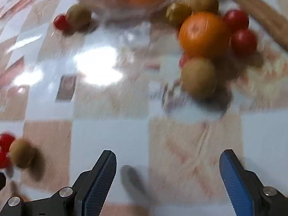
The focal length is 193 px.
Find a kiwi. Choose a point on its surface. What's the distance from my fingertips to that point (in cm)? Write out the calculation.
Where the fingertips would meet: pixel (169, 157), depth ≈ 12.9 cm
Kiwi: pixel (198, 78), depth ≈ 12.0 cm
Ahead = object depth - fingertip depth = 12.0 - 12.9 = -0.9 cm
Right of the fingertips ≈ 1.9 cm
Down from the fingertips ≈ -5.3 cm
Distance = sqrt(ahead^2 + right^2 + down^2) = sqrt((-0.9)^2 + 1.9^2 + (-5.3)^2) = 5.7 cm
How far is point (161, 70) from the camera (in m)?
0.148
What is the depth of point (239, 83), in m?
0.137
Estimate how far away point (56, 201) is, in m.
0.066
